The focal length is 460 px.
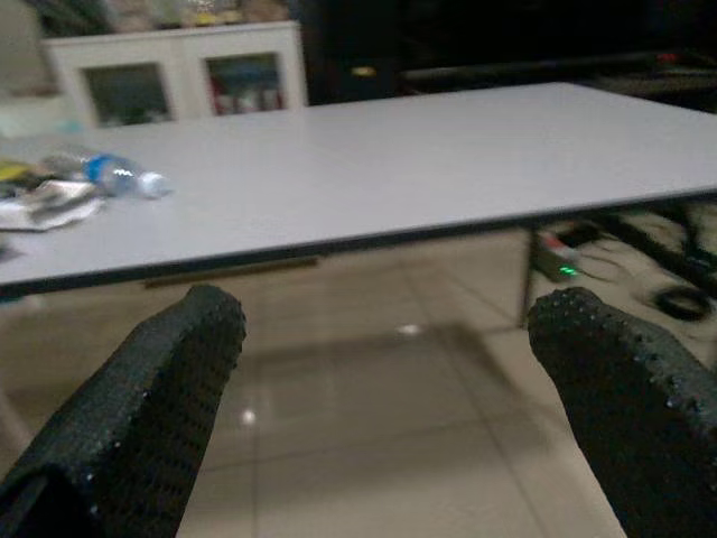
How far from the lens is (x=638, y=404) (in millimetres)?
71

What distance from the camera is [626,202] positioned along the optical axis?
17.89 inches

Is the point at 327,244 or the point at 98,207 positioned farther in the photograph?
the point at 98,207

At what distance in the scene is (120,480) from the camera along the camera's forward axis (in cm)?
5.8

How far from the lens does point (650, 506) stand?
69 mm

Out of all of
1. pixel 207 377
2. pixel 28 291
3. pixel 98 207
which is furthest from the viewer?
pixel 98 207

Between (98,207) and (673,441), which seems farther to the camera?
(98,207)

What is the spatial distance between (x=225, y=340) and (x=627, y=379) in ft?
0.243

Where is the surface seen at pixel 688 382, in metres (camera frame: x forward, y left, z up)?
(0.065, -0.047, -0.017)

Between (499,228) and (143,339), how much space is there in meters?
0.413

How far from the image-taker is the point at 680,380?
0.066m

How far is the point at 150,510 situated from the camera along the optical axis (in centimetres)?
6.5

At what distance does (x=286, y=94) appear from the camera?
143.4cm

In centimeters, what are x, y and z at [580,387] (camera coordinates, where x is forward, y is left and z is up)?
(8.8, -4.3, -2.3)

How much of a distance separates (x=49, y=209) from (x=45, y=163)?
15.3 cm

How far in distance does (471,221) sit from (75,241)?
1.308ft

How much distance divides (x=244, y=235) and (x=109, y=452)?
1.296 feet

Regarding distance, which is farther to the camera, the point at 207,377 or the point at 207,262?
the point at 207,262

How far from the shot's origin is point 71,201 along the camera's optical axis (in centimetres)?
53.0

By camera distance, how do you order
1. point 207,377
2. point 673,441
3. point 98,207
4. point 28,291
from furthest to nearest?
point 98,207 → point 28,291 → point 207,377 → point 673,441

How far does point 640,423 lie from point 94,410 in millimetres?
80

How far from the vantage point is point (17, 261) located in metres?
0.435

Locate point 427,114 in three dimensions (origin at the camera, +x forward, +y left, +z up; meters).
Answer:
(0.822, -0.124, 0.275)
